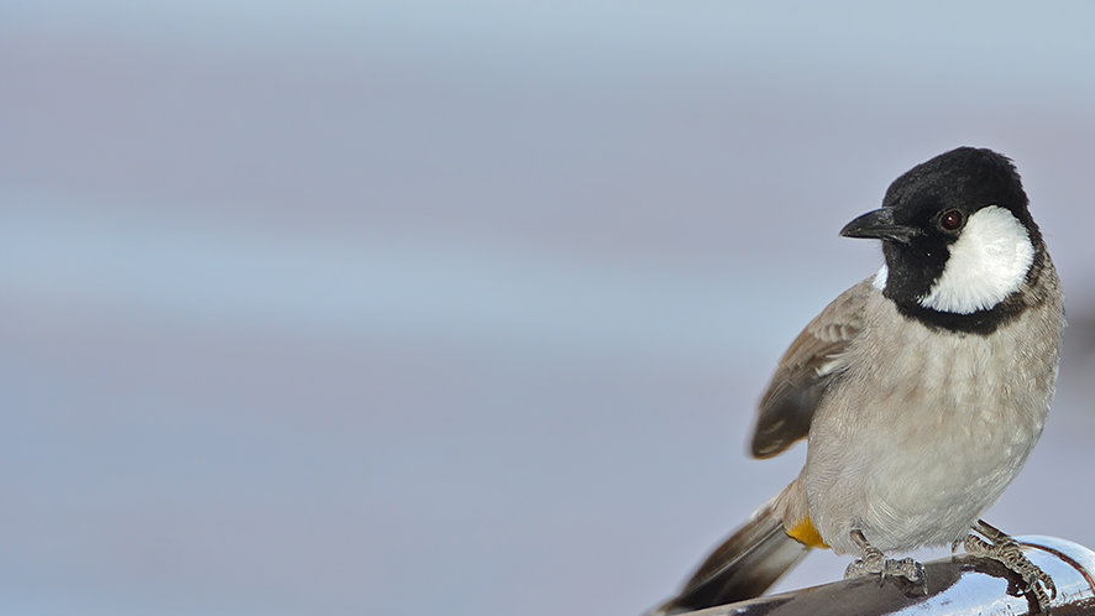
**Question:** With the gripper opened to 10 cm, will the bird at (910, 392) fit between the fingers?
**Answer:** yes

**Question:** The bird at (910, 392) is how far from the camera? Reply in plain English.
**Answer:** The bird at (910, 392) appears at a camera distance of 58.6 cm.

